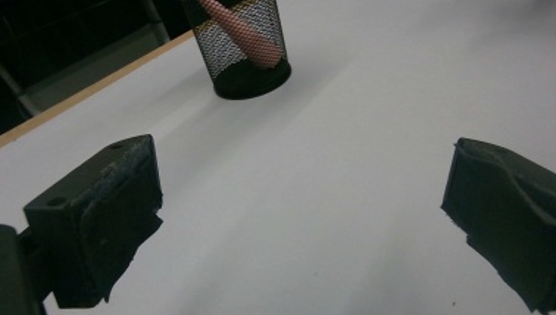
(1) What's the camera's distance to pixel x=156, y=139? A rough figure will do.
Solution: It's 29 cm away.
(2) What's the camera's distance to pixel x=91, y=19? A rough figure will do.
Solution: It's 153 cm away.
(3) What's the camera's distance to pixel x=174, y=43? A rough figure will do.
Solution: It's 56 cm away.
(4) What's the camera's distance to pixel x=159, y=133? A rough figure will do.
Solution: It's 30 cm away.
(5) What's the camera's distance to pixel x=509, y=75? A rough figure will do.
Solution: It's 25 cm away.
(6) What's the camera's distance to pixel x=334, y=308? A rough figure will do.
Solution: It's 14 cm away.
